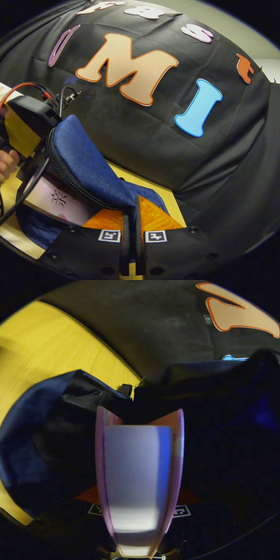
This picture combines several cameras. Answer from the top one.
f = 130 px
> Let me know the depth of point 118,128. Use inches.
22 in
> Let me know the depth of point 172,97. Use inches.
20 in
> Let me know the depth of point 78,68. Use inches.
18 in
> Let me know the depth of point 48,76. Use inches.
17 in
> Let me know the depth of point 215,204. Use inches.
25 in
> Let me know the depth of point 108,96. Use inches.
20 in
